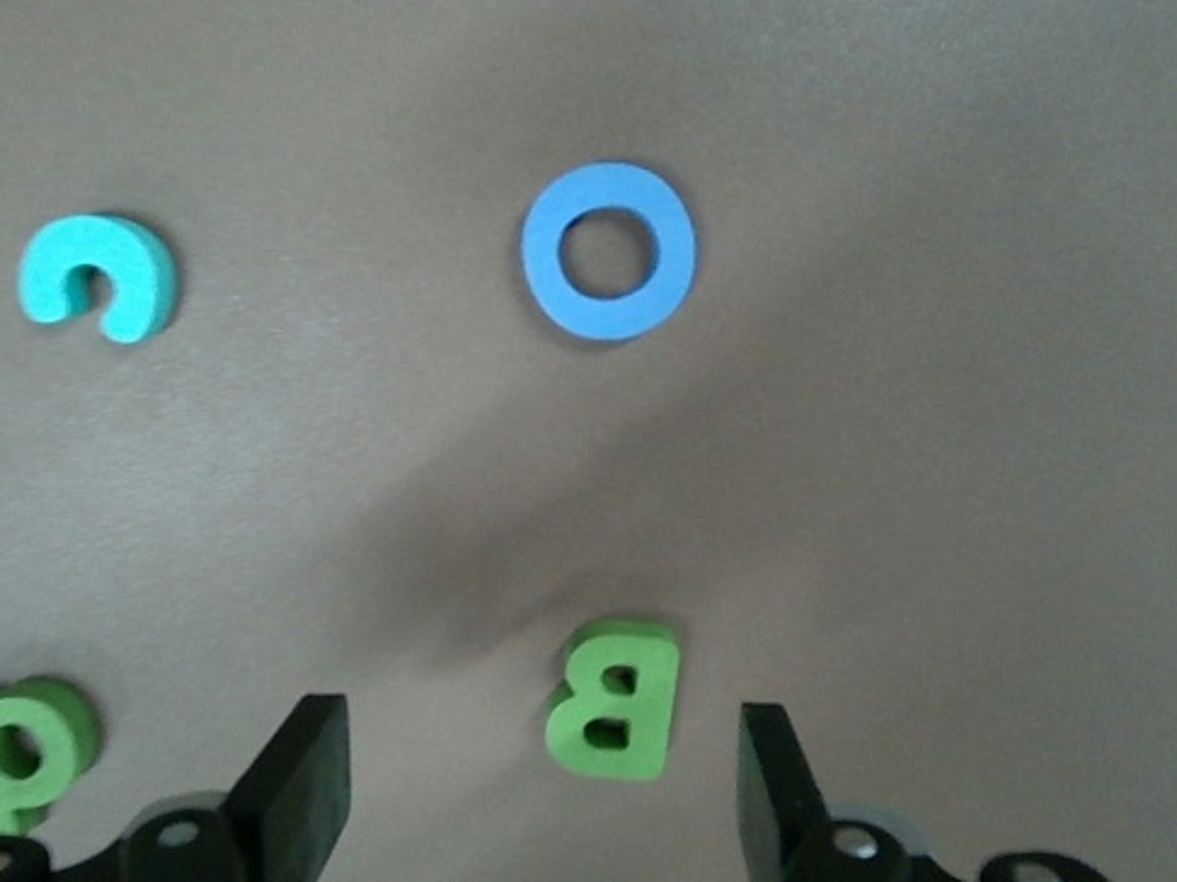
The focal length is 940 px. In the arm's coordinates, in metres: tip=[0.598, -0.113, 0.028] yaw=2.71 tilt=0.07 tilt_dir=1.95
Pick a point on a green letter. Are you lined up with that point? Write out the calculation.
Green letter: at (606, 728)
Going straight down, the gripper lands at: (543, 695)
Offset right in the image ≈ 0.014 m
Offset up in the image ≈ -0.008 m
Image right, in the arm's axes = (cos(yaw), sin(yaw)) = (cos(2.71), sin(2.71)) = (-0.908, 0.418)
Image up, in the arm's axes = (-sin(yaw), cos(yaw)) = (-0.418, -0.908)
Move = offset right × image right + offset up × image up = 0.014 × (-0.908, 0.418) + (-0.008) × (-0.418, -0.908) = (-0.009, 0.013) m
Target = tip + move = (0.598, -0.113) + (-0.009, 0.013) = (0.589, -0.100) m
Distance to move = √((-0.009)² + 0.013²) = 0.016 m
Lined up (within 0.02 m)? 0.016 < 0.02, so yes
